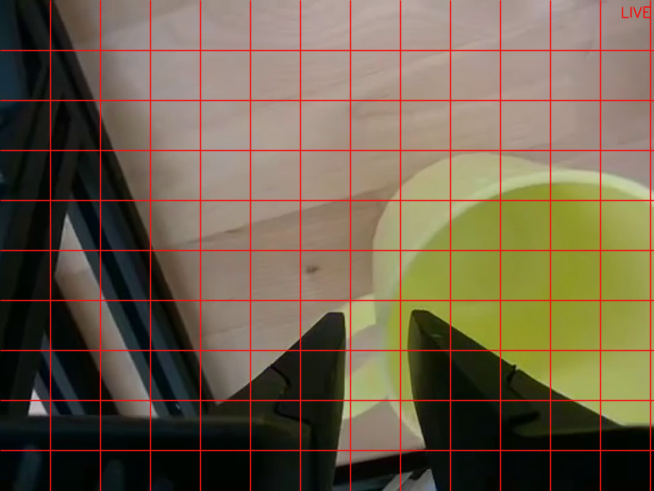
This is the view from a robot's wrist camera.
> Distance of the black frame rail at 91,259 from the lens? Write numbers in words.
twenty centimetres
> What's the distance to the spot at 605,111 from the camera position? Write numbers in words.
eighteen centimetres
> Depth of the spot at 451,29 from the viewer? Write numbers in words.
eighteen centimetres
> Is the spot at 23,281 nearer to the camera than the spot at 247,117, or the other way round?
the spot at 23,281
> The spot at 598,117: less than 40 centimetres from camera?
yes
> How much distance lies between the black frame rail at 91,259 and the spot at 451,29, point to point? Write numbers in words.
eighteen centimetres
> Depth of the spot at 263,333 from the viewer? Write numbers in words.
twenty-two centimetres
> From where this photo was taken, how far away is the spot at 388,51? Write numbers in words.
eighteen centimetres
